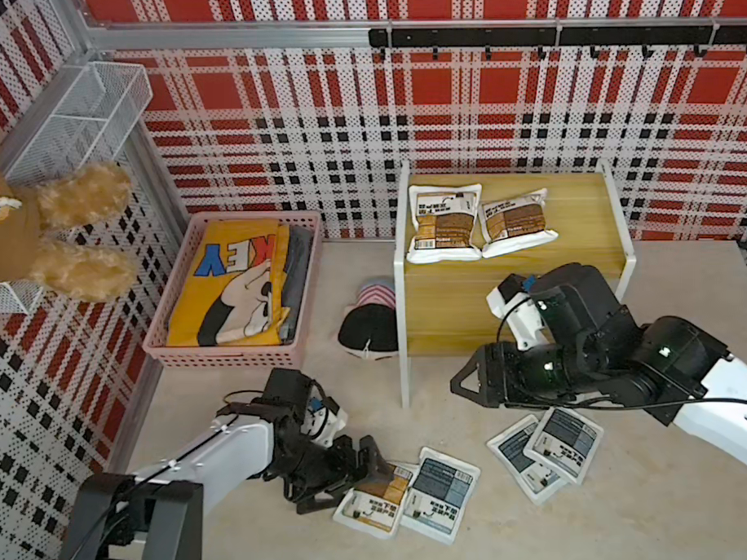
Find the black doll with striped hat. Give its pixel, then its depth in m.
(373, 341), 0.985 m
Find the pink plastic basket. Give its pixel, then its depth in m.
(240, 290), 1.069 m
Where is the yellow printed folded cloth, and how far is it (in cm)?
(234, 290), 106.8 cm
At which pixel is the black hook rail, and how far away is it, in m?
(700, 37), 0.910 m
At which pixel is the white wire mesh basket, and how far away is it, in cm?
(87, 116), 79.2 cm
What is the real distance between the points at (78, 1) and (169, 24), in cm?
12.2
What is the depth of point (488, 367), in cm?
62.8
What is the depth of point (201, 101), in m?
1.027
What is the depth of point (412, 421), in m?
0.980
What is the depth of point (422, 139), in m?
1.109
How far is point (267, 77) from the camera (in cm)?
99.1
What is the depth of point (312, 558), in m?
0.846
